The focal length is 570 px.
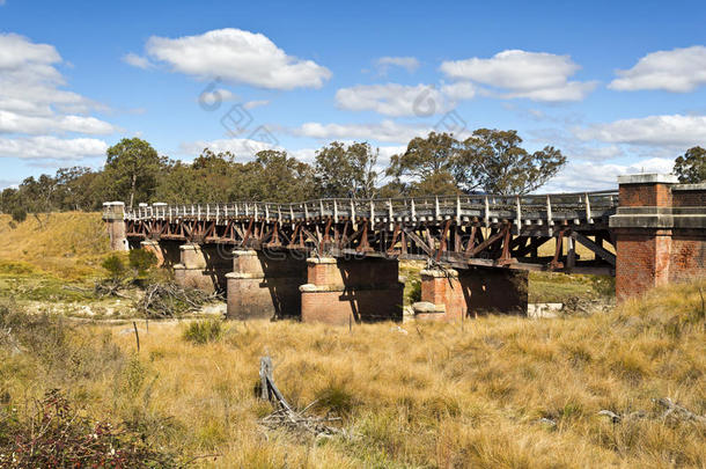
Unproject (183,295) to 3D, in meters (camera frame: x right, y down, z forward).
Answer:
(-10.79, 3.90, 36.22)

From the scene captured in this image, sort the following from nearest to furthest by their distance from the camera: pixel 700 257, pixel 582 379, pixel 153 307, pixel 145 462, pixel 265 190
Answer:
pixel 145 462 < pixel 582 379 < pixel 700 257 < pixel 153 307 < pixel 265 190

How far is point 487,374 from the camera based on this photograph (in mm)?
10383

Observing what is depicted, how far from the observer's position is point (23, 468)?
5.03 m

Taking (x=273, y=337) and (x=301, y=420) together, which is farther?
(x=273, y=337)

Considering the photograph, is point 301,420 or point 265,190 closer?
point 301,420

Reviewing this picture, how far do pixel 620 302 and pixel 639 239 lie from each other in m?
1.67

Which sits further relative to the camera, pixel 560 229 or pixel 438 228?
pixel 438 228

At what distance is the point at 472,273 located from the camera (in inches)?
816

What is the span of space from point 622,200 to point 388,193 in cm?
4934

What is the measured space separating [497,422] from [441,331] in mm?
8339

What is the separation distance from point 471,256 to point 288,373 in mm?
9663

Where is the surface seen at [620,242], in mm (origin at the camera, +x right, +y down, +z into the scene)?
(6751, 204, 14336)

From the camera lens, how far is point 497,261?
17.8m

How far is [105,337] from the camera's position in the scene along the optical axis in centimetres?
1396

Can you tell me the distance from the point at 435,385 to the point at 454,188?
51.1 metres

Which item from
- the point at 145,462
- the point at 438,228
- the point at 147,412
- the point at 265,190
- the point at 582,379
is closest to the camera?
the point at 145,462

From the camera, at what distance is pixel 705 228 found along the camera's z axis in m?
13.4

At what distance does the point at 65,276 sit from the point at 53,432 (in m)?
43.8

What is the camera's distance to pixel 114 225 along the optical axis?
57.5m

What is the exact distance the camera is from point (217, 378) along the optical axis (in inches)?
426

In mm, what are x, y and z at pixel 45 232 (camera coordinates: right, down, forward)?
(-34700, -261, 64250)

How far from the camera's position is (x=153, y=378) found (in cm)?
1009
